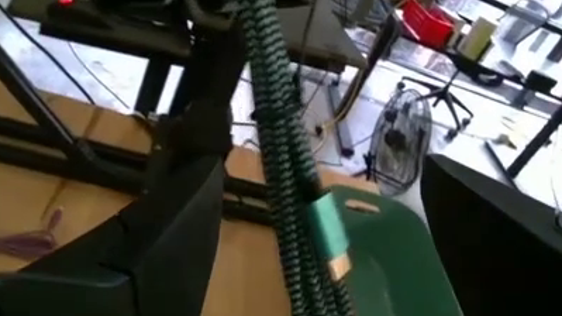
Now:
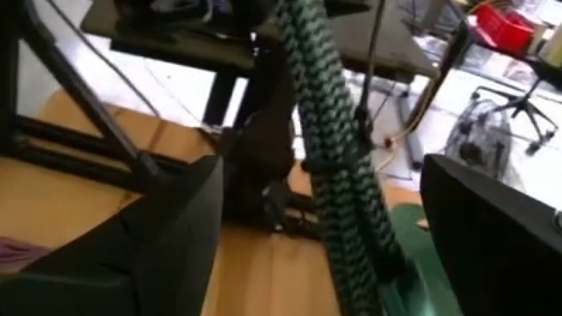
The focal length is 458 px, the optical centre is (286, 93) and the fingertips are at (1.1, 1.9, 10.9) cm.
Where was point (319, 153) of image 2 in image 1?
[269, 143]
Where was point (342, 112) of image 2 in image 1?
[290, 104]
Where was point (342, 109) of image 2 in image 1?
[291, 102]
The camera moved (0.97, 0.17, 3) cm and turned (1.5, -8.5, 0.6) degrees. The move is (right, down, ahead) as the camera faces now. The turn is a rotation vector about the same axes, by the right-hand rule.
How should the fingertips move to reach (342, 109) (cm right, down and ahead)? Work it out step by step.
In image 1: (291, 102)
Lens distortion: small
With the camera's turn undone = (291, 102) rotated by (-1.5, 8.5, -0.6) degrees = (360, 114)
Parallax in x = 360 - 342 = 18 px
Pixels from centre = 360 - 286 = 74 px
Depth = (focal length * move right - pixels from centre * move ahead) / parallax = (458 * 0.97 - 74 * 3) / 18 = (444.26 - 222) / 18 = 222.26 / 18 = 12.3 cm
Right of the camera = (x - centre x) * depth / focal length = (342 - 286) * 12.3 / 458 = 1.5 cm
Down from the camera = (y - centre y) * depth / focal length = (109 - 93) * 12.3 / 458 = 0.4 cm
From the fingertips = (right, down, depth) - fingertips = (1.5, 0.4, 12.3) - (1.1, 1.9, 10.9) = (0.4, -1.5, 1.4) cm
Is that point where the fingertips would close? no
